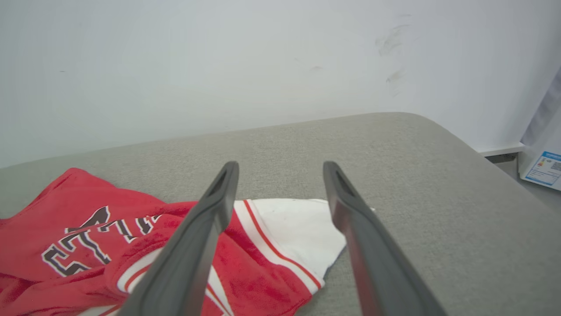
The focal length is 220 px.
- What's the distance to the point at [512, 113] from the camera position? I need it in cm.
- roughly 65.1 centimeters
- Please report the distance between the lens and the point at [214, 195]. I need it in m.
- roughly 0.085 meters
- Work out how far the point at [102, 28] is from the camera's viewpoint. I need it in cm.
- roughly 48.1 centimeters
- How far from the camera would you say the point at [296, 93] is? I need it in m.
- roughly 0.589 meters
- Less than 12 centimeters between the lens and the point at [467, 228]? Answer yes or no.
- no
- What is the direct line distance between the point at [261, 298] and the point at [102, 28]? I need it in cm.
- roughly 65.5 centimeters
